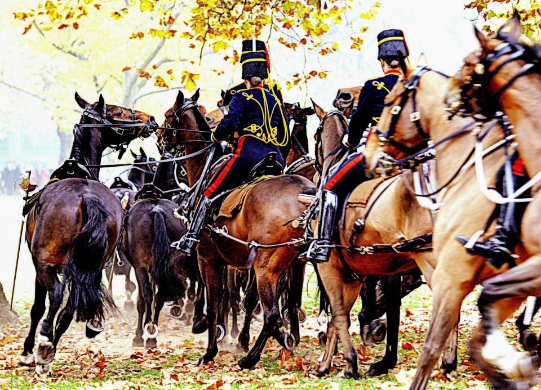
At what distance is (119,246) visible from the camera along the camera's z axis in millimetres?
25453

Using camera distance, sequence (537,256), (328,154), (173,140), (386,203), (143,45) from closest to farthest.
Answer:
1. (537,256)
2. (386,203)
3. (328,154)
4. (173,140)
5. (143,45)

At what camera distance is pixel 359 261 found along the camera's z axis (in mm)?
14414

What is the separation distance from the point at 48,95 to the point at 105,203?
1713 inches

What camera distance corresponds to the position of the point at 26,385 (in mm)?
15344

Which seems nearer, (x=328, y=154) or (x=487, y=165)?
(x=487, y=165)

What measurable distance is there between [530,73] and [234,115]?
8622 millimetres

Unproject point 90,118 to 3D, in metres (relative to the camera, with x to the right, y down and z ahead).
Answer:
(-2.45, -1.04, 20.08)

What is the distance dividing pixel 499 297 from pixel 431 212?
10.1 feet

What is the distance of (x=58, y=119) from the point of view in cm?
5856

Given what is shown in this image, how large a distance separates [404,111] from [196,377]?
545 cm

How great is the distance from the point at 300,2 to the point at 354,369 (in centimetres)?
1105

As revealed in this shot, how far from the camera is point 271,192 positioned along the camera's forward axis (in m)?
16.9

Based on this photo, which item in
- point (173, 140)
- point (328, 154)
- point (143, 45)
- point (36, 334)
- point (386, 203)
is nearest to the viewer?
point (386, 203)

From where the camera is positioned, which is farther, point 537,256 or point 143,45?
point 143,45

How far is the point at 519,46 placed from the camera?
9461 millimetres

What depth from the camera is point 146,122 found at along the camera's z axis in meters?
20.9

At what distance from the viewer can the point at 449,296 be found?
32.7 ft

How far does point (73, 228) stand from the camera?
57.4 ft

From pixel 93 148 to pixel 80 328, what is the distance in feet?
20.4

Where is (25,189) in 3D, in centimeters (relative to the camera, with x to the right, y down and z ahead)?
(-332, -8, 1994)

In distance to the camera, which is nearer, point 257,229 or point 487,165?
point 487,165

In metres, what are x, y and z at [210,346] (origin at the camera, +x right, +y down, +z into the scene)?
(-0.74, 1.88, 18.23)
